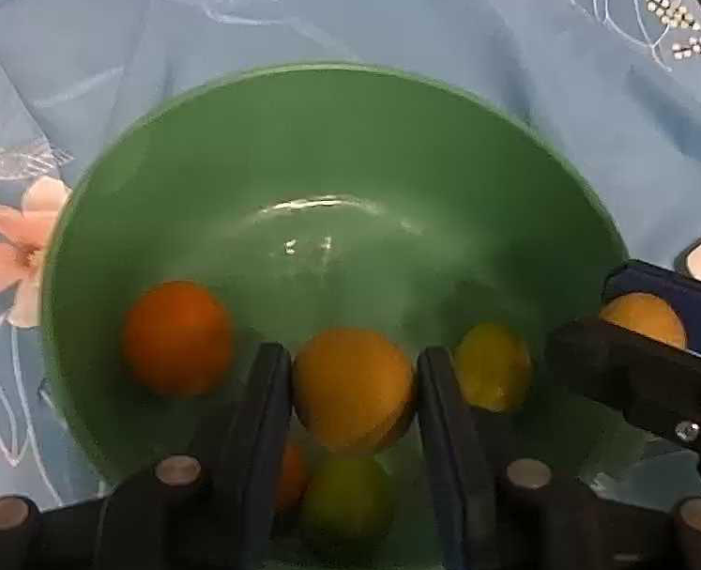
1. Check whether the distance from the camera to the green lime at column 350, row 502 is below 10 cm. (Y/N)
N.
